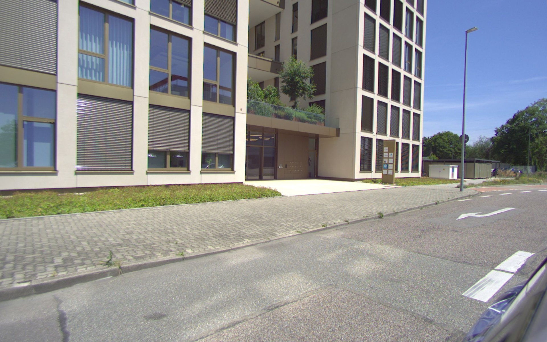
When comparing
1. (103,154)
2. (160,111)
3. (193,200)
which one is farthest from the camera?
(160,111)

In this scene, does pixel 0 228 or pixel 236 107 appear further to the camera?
pixel 236 107

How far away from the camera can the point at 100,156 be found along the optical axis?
11.9 meters

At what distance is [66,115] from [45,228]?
6.45 m

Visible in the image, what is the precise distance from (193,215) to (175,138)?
6.86 meters

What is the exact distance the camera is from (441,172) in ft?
120

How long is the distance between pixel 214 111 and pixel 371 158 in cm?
1665

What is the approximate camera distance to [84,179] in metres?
11.4

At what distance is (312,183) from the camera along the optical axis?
2007 cm

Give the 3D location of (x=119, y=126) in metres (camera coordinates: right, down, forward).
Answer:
(-6.54, -1.71, 12.28)

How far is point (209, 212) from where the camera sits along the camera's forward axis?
8592mm

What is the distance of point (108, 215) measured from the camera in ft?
25.2

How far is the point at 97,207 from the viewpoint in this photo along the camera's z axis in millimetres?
8378

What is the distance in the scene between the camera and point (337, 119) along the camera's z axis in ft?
84.5

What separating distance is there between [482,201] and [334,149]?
45.5 feet

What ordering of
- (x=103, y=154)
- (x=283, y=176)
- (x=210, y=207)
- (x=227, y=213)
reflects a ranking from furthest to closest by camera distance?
(x=283, y=176), (x=103, y=154), (x=210, y=207), (x=227, y=213)

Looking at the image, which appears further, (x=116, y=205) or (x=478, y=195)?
(x=478, y=195)

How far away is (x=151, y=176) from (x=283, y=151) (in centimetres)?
1304

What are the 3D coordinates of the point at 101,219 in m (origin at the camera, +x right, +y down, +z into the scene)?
(-4.28, 1.27, 7.20)

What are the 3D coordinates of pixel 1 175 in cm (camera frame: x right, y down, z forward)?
(-928, 26, 977)

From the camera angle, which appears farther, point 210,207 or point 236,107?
point 236,107

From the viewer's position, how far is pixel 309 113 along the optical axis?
2524 centimetres

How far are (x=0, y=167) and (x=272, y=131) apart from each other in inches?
667
